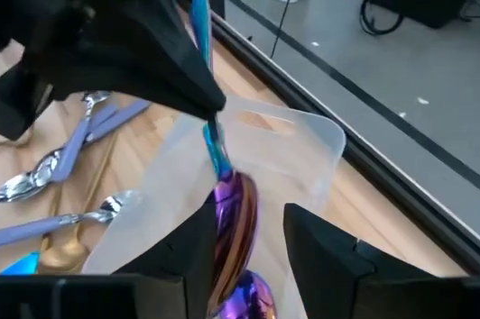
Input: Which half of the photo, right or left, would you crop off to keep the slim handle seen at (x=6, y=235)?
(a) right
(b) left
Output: a
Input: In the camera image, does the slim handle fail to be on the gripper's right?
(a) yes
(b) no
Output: a
